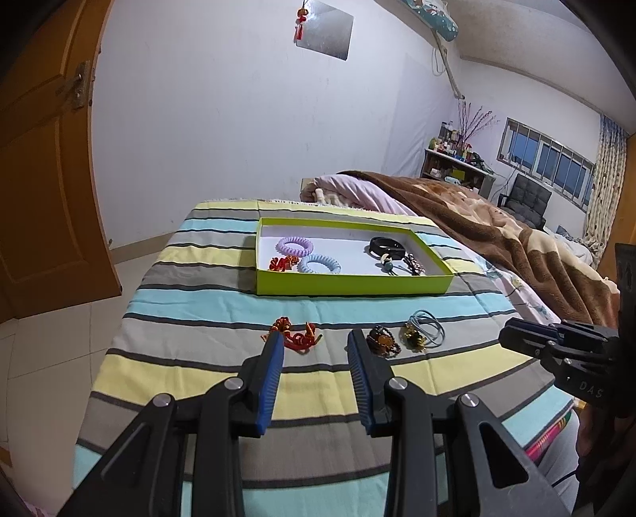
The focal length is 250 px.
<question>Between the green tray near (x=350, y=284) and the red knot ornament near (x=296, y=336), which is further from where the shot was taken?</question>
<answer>The green tray</answer>
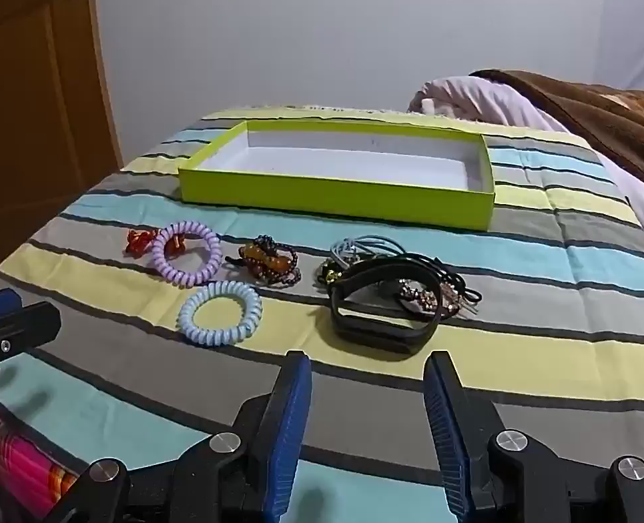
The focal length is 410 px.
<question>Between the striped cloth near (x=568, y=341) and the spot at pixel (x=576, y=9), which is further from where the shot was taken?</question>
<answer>The spot at pixel (x=576, y=9)</answer>
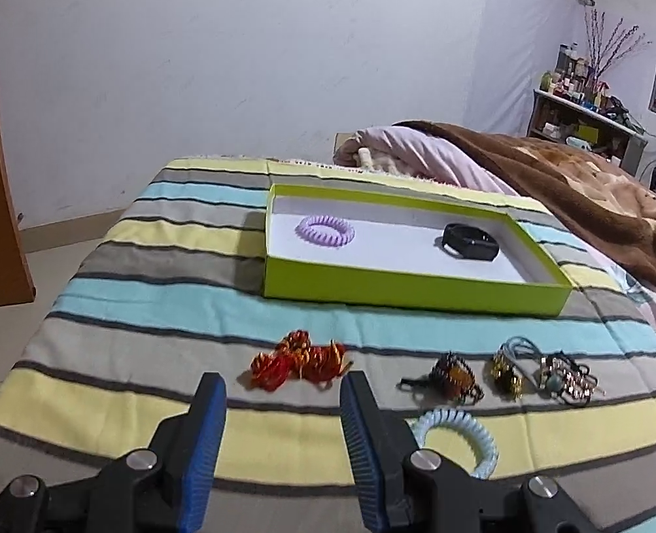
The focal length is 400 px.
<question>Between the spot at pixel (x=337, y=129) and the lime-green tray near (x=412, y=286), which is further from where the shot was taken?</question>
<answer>The spot at pixel (x=337, y=129)</answer>
